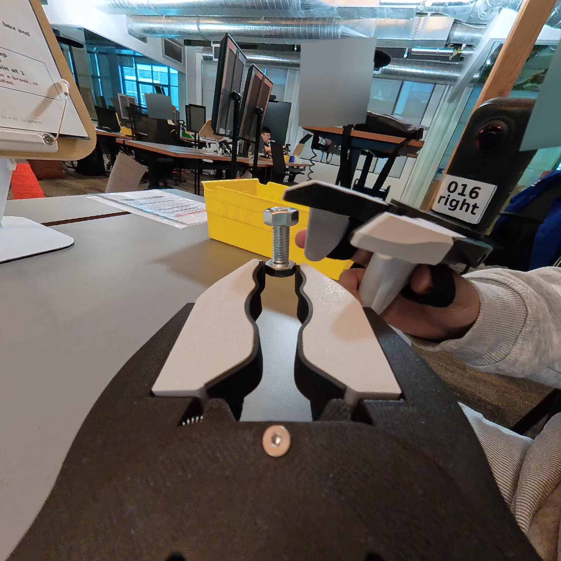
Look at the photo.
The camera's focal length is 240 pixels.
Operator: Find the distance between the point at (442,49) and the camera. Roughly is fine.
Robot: 4.0 metres
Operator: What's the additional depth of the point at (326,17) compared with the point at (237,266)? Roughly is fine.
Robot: 3.4 metres
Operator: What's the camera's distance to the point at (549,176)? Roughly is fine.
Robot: 1.7 metres
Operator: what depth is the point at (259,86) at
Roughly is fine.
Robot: 1.2 metres
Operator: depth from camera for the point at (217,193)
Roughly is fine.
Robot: 0.4 metres
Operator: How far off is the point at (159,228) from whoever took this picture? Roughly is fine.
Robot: 0.5 metres
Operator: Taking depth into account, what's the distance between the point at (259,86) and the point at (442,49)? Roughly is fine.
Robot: 4.9 metres
